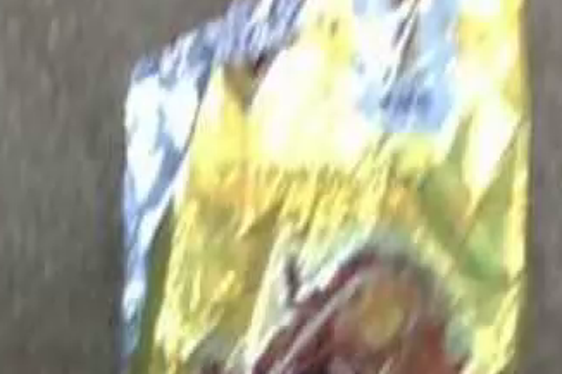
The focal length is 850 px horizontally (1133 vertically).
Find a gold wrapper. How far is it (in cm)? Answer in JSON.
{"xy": [355, 183], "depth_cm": 16.1}
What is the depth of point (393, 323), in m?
0.155
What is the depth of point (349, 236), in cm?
15.9
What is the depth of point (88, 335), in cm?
16.8
